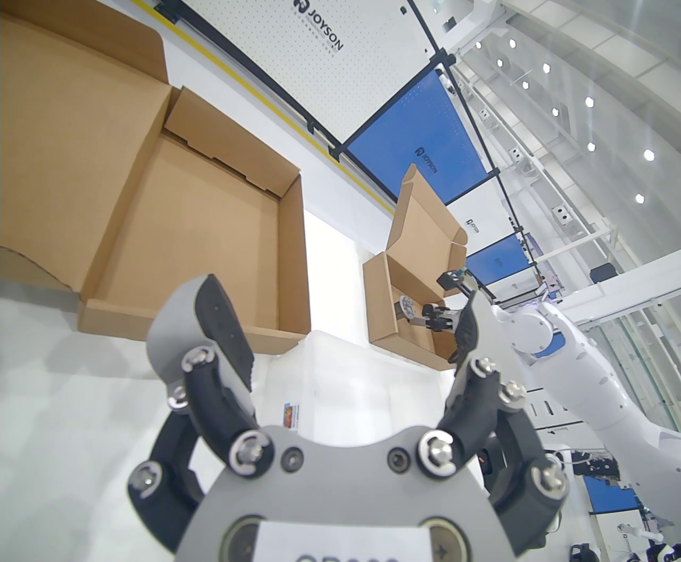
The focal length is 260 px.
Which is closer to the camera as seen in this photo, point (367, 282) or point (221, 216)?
point (221, 216)

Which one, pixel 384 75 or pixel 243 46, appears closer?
pixel 243 46

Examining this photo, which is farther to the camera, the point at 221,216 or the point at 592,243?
the point at 592,243

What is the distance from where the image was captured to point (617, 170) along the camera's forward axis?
11.815 feet

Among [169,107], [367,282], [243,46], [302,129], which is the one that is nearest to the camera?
[169,107]

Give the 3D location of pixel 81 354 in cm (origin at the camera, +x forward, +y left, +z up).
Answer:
(20.7, 22.8, -6.3)

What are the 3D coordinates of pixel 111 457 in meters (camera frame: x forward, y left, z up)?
(0.194, 0.192, -0.145)

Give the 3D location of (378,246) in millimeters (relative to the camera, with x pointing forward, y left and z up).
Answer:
(2304, -314, 323)

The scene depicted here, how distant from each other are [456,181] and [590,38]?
3.230m

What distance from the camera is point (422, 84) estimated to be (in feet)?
6.270

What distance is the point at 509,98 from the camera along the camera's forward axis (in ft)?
14.984

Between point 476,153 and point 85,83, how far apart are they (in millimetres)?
2848

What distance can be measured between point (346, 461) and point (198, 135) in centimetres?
45.8

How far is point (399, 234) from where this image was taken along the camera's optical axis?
0.604m

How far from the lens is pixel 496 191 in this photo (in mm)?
2823

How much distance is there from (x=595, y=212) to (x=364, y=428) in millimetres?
5717

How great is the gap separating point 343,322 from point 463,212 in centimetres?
309.0

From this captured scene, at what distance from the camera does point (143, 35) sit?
0.261m

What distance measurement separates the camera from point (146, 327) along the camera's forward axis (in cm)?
21.5

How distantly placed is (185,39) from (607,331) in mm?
6174

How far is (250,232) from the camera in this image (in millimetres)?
406

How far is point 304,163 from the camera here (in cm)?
192.7

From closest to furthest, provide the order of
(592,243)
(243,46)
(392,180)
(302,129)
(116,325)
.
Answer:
(116,325)
(243,46)
(302,129)
(392,180)
(592,243)
